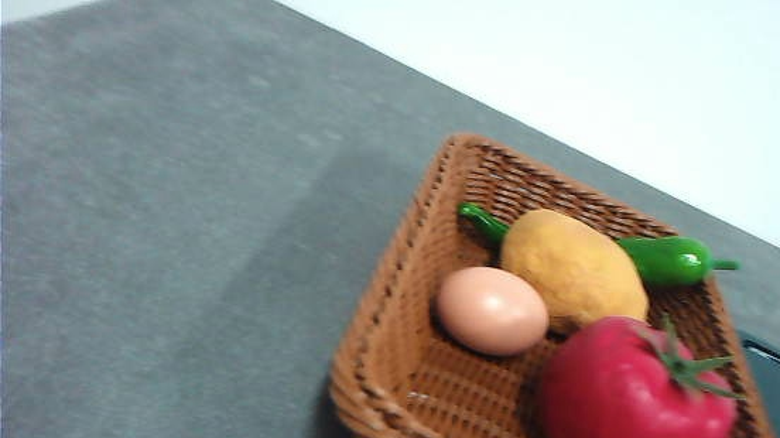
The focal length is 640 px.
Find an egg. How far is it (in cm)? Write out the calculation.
Position in the image: (491, 311)
Endpoints: (438, 286), (543, 338)
Apparent span = √((543 - 438)² + (338 - 286)²) = 117 px
Physical span ≈ 6.0 cm
Depth = focal length · physical span / apparent span = 640 · 6.0 / 117 = 32.8 cm
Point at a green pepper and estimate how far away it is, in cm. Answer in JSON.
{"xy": [664, 259], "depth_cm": 39.8}
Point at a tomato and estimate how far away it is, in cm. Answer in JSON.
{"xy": [632, 410], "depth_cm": 25.2}
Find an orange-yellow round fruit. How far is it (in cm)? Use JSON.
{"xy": [572, 269], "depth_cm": 34.4}
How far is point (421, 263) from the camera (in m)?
0.300
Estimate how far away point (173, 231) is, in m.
0.320
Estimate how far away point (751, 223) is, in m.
0.755
